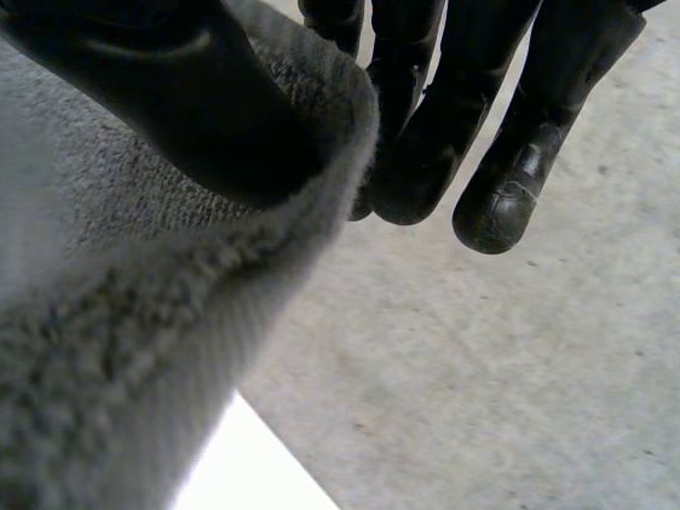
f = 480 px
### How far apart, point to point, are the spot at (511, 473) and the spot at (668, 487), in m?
~0.199m

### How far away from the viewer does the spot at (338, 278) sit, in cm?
~69.2cm

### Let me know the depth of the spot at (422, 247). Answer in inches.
~26.3in

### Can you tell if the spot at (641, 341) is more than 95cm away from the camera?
No

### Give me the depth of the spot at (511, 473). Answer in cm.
~65.8cm

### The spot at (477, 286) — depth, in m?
~0.658m

